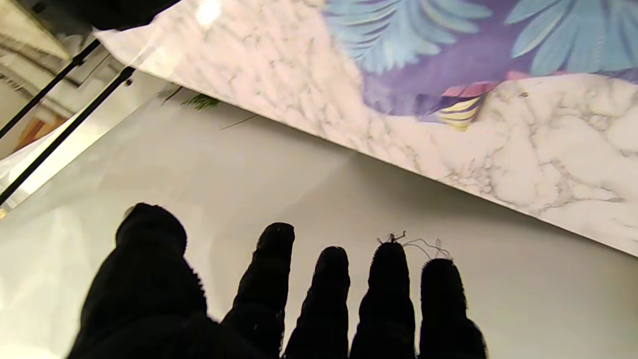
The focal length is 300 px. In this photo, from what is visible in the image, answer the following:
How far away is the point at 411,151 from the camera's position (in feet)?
1.462

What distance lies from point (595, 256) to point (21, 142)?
1.687 m

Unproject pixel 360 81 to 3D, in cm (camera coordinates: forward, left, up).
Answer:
(38.5, -5.2, 12.3)

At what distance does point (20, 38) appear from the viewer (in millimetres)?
1461

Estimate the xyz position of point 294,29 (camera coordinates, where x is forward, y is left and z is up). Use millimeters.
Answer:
(371, 30, 183)

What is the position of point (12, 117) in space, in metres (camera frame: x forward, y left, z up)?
(1.107, 1.180, 0.238)

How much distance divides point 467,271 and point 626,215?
174mm

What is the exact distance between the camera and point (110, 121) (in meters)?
0.903

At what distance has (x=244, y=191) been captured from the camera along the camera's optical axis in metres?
0.537

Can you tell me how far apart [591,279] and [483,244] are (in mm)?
123

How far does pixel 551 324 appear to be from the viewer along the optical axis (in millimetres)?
368

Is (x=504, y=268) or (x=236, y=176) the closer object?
(x=504, y=268)

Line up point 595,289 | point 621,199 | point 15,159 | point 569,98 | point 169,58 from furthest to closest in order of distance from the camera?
point 15,159
point 169,58
point 595,289
point 621,199
point 569,98

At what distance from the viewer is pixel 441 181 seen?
1.520 ft

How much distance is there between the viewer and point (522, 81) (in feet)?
0.885

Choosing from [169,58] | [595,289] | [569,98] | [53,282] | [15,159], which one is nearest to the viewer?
[569,98]

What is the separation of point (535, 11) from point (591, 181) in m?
0.201

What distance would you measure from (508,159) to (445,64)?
14.7cm

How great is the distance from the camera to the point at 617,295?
1.201 ft

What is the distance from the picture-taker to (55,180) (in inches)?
29.12

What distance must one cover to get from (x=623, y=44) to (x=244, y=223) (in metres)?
0.465

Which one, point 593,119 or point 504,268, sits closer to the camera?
point 593,119

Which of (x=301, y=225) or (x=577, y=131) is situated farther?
(x=301, y=225)
